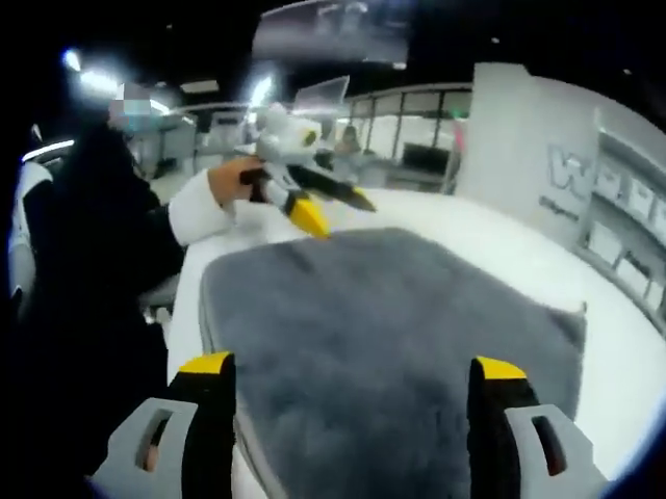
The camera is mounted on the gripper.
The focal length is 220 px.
Of the towel at (396,333) and the spot at (490,225), is the latter farther from the camera?
A. No
B. Yes
Answer:
B
What is the true 3D distance from the towel at (396,333) to the spot at (200,300)?
A. 0.75 metres
B. 0.36 metres
C. 0.17 metres
Answer:
C
How far is the spot at (197,219) away from the spot at (511,150)?
A. 2.07 metres
B. 2.97 metres
Answer:
B
What's the camera's distance to the spot at (197,219)?
A. 0.27 metres
B. 0.17 metres
C. 0.44 metres
D. 0.10 metres
Answer:
A
The spot at (511,150) is it farther from camera than the spot at (200,300)?
A. Yes
B. No
Answer:
A
Please determine how far apart the spot at (497,134) and the spot at (252,343) are.
A. 3.05 metres
B. 4.49 metres
Answer:
A
